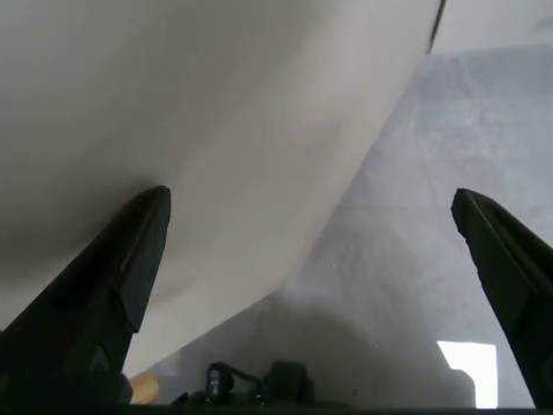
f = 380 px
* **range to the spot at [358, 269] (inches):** 25.9
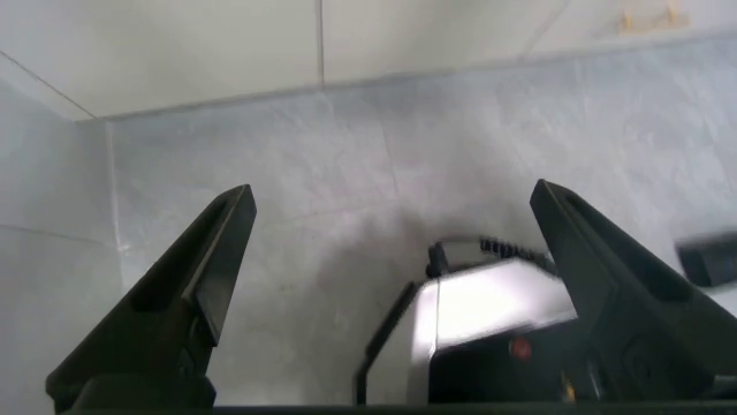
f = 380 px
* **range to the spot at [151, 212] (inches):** 27.4
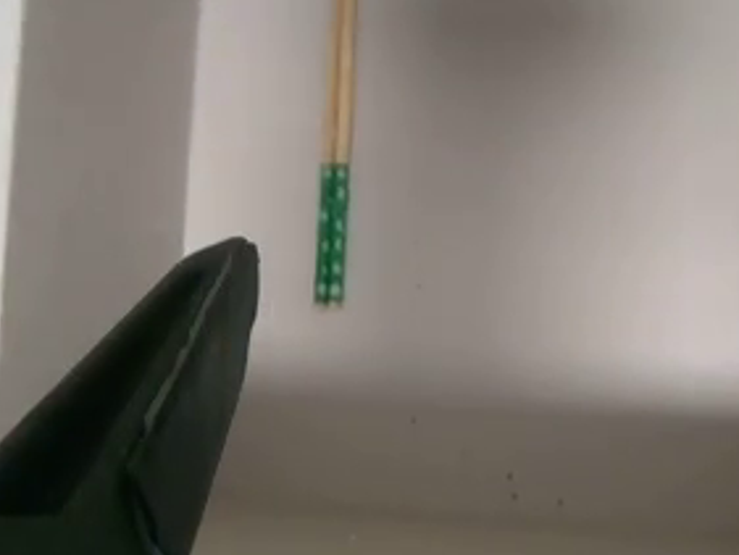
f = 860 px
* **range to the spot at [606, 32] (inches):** 17.3
